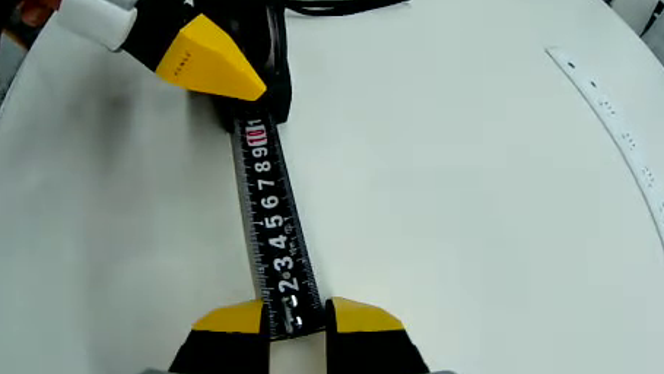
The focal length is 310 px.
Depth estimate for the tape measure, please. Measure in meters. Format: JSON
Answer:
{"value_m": 0.116}
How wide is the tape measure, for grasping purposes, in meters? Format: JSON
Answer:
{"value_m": 0.024}
